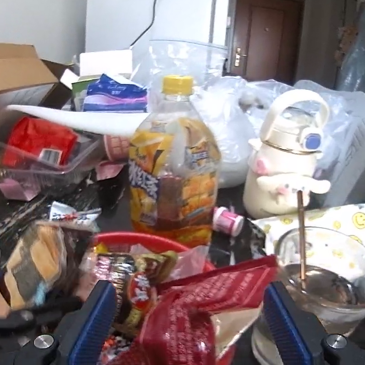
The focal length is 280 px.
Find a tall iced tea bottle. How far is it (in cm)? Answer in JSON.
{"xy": [174, 174], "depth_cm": 25.7}
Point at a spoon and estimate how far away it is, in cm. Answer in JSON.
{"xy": [302, 242], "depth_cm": 20.6}
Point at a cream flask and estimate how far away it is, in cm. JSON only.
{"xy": [287, 165], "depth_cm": 33.9}
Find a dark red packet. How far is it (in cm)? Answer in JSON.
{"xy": [191, 310], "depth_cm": 14.1}
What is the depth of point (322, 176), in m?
0.491
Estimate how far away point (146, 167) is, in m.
0.272
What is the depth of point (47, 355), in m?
0.070
